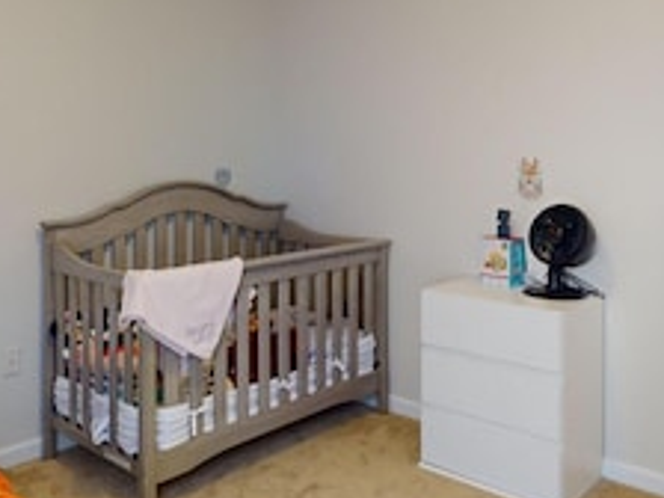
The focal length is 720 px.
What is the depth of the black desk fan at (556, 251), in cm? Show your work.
Edge pixels: (560, 203), (560, 300)
Physical span ≈ 36.9 cm
Span in the image = 300 − 203 = 97 px
Depth = focal length × physical span / span in the image = 720 × 36.9 / 97 = 273.9 cm
